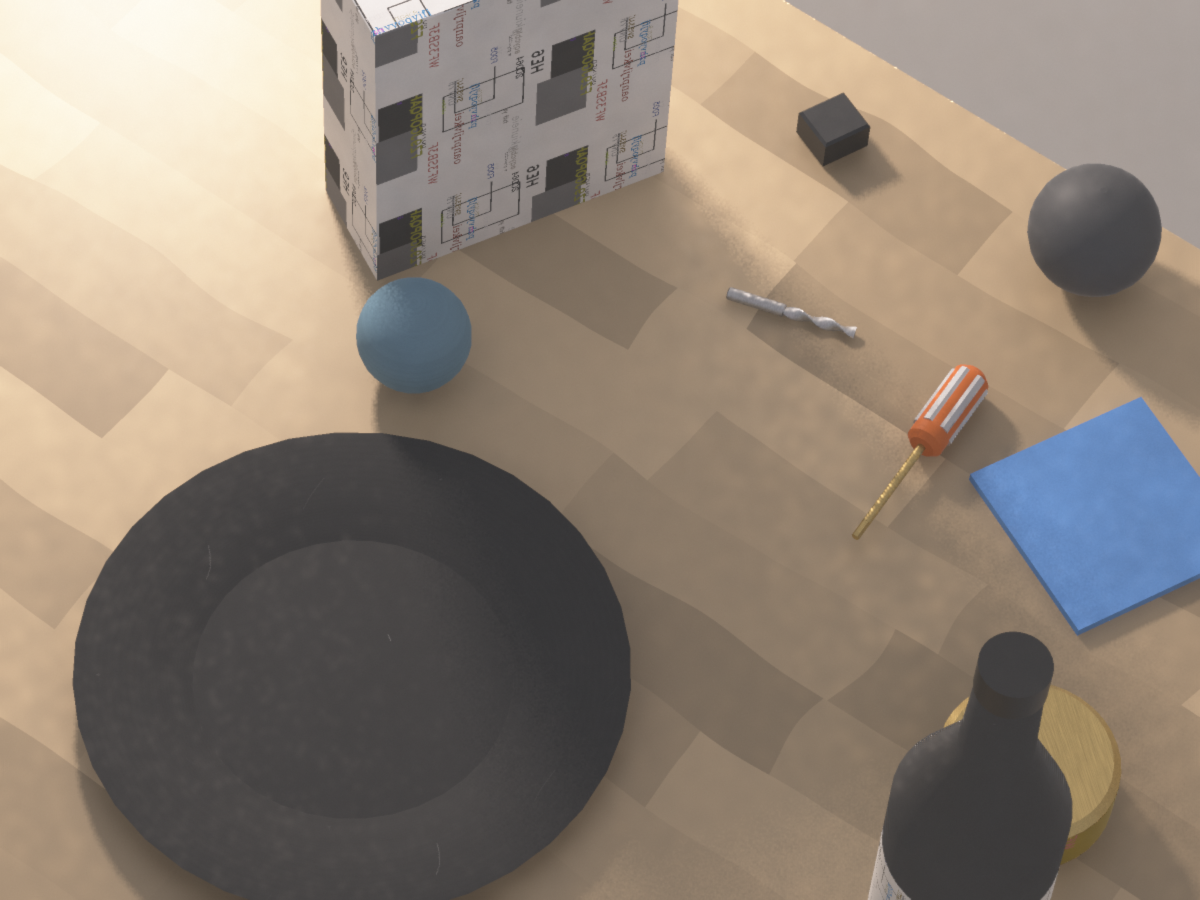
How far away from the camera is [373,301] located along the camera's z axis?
200.9 cm

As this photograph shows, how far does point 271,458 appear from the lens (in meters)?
2.00

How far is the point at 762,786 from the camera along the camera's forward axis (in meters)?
1.93

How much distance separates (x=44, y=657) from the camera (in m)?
1.95

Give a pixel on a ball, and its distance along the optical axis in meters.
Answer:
[1094, 230], 2.034 meters

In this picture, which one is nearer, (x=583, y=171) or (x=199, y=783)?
(x=199, y=783)

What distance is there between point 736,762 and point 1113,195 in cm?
34.7

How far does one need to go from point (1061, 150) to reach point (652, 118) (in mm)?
539

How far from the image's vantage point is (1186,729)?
1.95m

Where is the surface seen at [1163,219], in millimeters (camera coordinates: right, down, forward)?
(345, -141, 2530)

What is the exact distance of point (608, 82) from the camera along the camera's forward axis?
202.9 centimetres

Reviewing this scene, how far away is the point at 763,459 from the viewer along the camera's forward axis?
2.02 metres

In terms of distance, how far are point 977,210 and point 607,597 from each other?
12.16 inches

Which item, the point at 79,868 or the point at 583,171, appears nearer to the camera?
the point at 79,868

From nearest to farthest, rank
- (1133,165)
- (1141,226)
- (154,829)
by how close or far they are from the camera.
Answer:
(154,829) < (1141,226) < (1133,165)

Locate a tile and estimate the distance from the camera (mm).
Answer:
[1101,513], 2010 mm

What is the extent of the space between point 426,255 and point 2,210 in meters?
0.22

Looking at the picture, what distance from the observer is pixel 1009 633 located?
1.63 m

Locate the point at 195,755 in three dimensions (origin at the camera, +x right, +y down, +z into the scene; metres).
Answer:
(-0.187, 0.141, 1.916)
